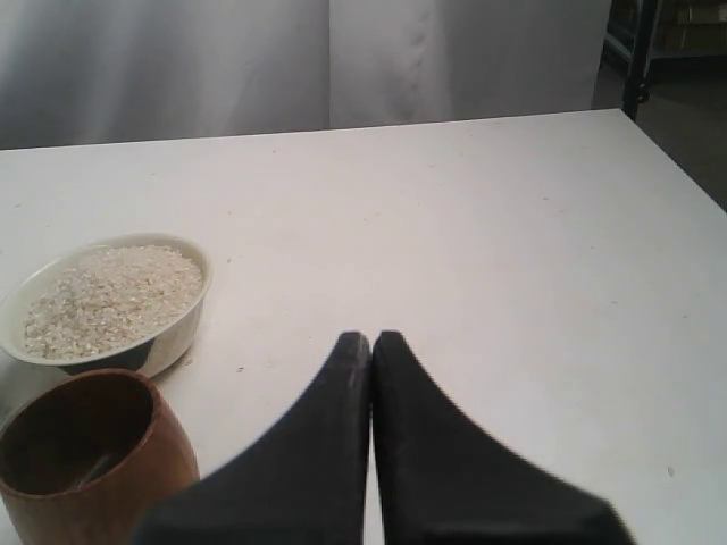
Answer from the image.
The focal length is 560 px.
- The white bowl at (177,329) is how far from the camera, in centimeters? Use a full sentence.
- The distance from the camera to the white bowl at (177,329) is 33.1 centimeters.
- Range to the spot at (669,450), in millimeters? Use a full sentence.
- In this image, the depth of the spot at (669,450) is roughly 293 millimeters.
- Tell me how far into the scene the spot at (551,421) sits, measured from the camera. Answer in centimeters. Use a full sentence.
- Seen from the camera, the spot at (551,421) lies at a depth of 31.2 centimeters.
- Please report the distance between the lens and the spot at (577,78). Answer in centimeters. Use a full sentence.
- The spot at (577,78) is at a depth of 84.5 centimeters.
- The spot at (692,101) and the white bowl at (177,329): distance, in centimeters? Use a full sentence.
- The straight-line distance between the spot at (692,101) and the white bowl at (177,329) is 297.4 centimeters.
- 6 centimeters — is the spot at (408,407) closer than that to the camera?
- no
